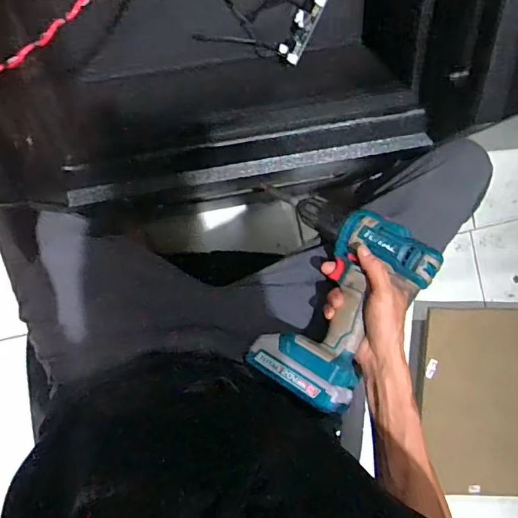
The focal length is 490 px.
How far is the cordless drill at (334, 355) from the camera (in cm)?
56.6
